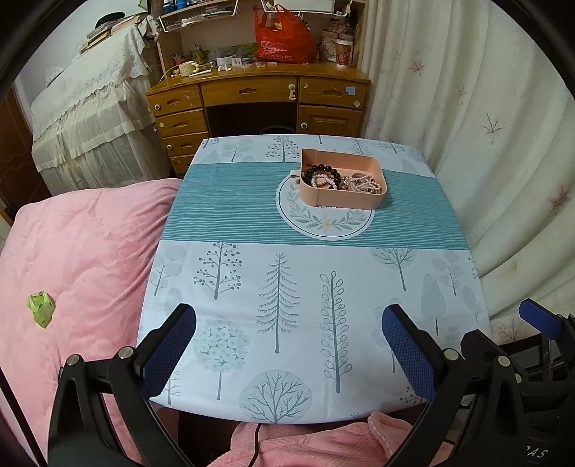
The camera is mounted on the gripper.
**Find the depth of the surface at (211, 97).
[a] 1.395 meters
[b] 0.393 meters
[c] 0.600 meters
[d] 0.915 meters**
[d]

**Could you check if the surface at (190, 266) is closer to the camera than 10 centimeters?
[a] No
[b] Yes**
[a]

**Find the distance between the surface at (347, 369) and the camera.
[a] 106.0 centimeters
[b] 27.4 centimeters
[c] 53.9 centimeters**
[b]

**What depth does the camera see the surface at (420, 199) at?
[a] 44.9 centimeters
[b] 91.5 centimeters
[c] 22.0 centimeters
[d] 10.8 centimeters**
[a]

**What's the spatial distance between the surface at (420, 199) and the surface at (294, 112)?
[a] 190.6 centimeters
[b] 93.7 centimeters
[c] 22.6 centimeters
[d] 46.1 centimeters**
[b]

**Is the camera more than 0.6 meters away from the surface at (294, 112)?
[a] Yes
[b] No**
[a]

